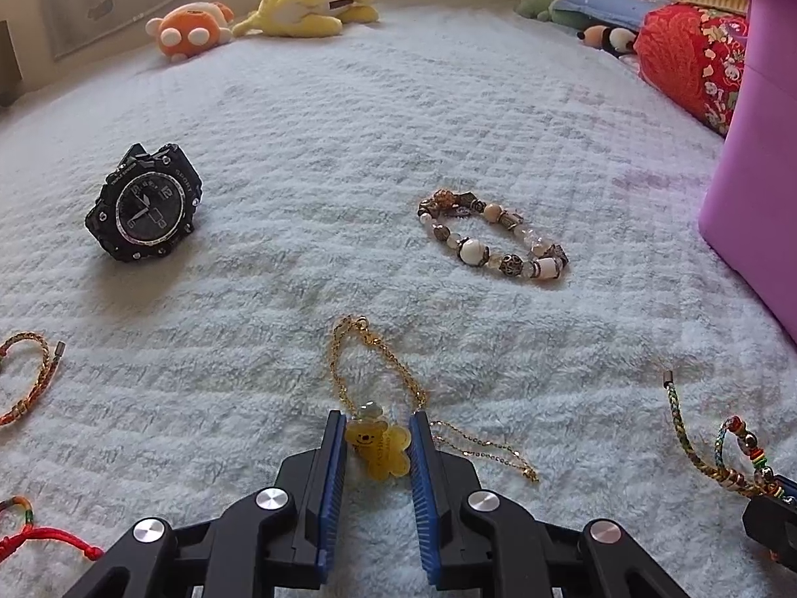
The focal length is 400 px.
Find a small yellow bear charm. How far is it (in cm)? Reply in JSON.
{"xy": [382, 442], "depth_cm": 11.6}
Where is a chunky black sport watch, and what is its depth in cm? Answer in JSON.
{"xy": [145, 205], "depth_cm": 17.1}
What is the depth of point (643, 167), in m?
0.255
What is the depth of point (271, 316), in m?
0.154
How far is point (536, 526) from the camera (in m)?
0.070
